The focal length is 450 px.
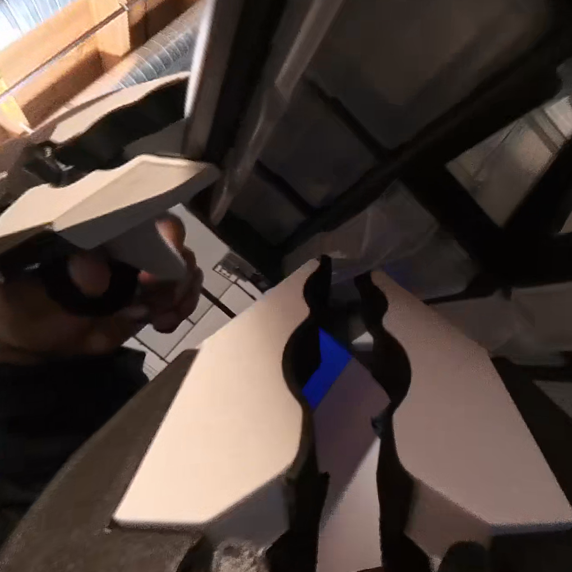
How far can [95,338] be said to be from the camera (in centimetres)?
27.7

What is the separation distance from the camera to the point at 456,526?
6.2 cm

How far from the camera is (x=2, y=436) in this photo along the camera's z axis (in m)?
0.285

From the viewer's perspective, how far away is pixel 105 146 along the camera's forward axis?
9.07 inches

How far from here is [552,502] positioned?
61mm

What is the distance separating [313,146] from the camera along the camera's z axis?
0.142m

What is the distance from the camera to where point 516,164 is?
0.115 m

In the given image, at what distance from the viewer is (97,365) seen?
0.289m
